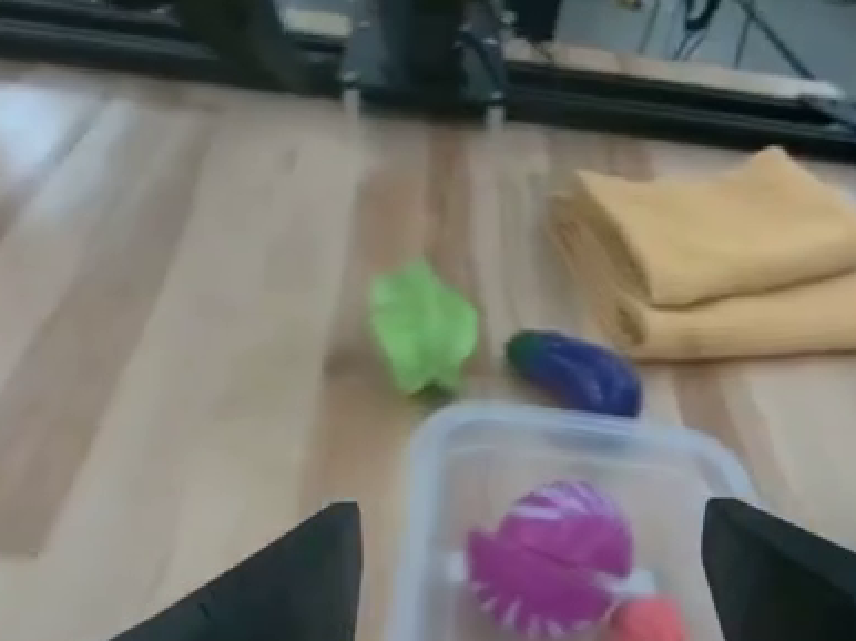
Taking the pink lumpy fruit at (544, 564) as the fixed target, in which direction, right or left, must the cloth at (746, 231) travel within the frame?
left
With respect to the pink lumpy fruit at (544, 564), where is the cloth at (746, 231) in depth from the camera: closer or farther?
farther
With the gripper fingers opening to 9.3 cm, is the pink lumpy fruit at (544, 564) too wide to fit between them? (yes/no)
no
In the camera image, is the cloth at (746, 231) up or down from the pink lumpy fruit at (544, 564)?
up
